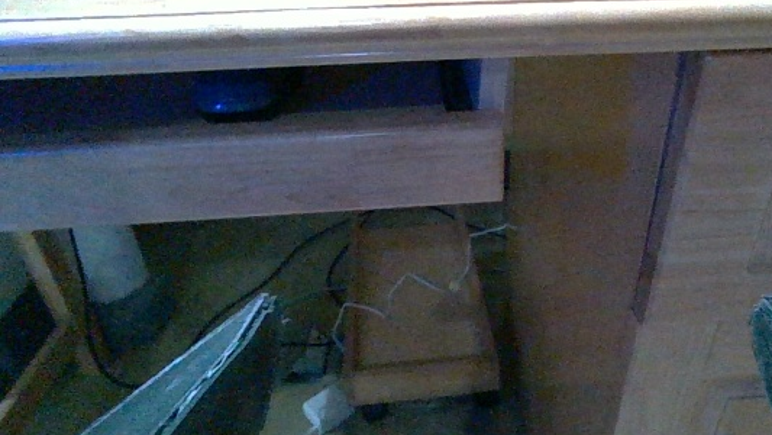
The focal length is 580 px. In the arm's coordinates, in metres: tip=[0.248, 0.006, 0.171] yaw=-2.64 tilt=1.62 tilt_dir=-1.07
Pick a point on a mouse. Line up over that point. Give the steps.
Mouse: at (238, 97)
Going straight down, the gripper lands at: (509, 317)
Offset right in the picture ≈ -0.122 m
Offset up in the picture ≈ 0.196 m
Picture right, in the arm's axes = (cos(yaw), sin(yaw)) = (cos(-2.64), sin(-2.64)) = (-0.877, -0.481)
Picture up, in the arm's axes = (-sin(yaw), cos(yaw)) = (0.481, -0.877)
Move = offset right · picture right + offset up · picture up = -0.122 · (-0.877, -0.481) + 0.196 · (0.481, -0.877) = (0.201, -0.113) m
Target = tip + move = (0.248, 0.006) + (0.201, -0.113) = (0.449, -0.107) m
Length of the move = √(0.201² + (-0.113)²) = 0.231 m
Lined up before the move (within 0.02 m)? 0.231 ≥ 0.02, so no
